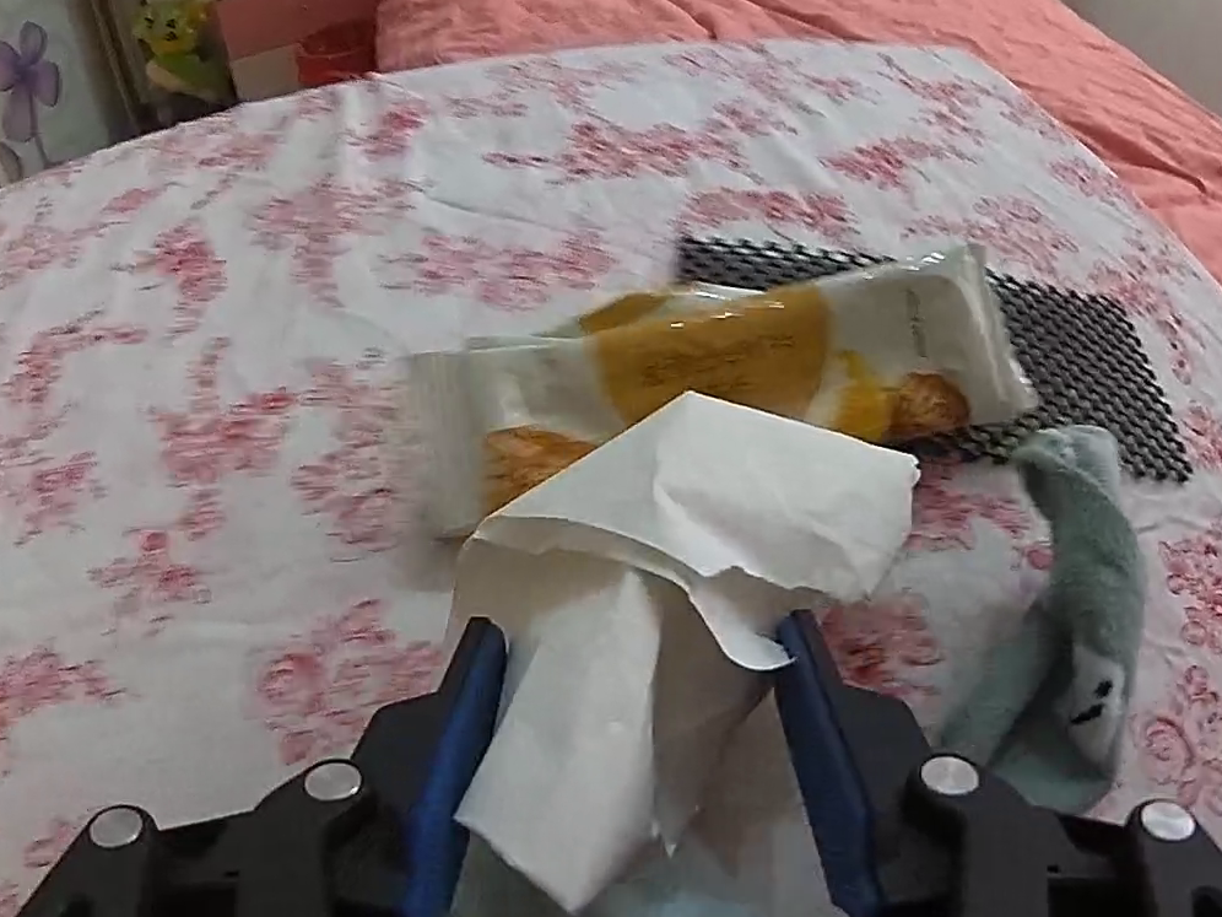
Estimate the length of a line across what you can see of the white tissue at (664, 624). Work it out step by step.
True span ~ 4.8 cm
Edge pixels: (511, 504), (758, 699)
Apparent span = sqrt((758 - 511)**2 + (699 - 504)**2) = 315 px
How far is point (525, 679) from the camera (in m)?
0.099
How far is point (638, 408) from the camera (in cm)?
16.1
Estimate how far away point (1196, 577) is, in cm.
16.1
